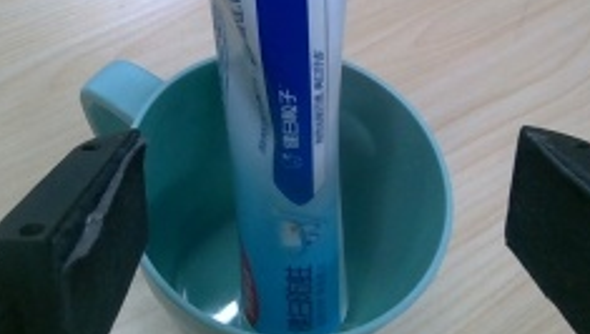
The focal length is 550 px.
spatial distance the blue-and-white toothpaste tube near column 284, row 16 to the teal mug near column 390, row 227: 8.7 centimetres
the teal mug near column 390, row 227 depth (from camera): 17.8 centimetres
the blue-and-white toothpaste tube near column 284, row 16 camera distance: 11.7 centimetres
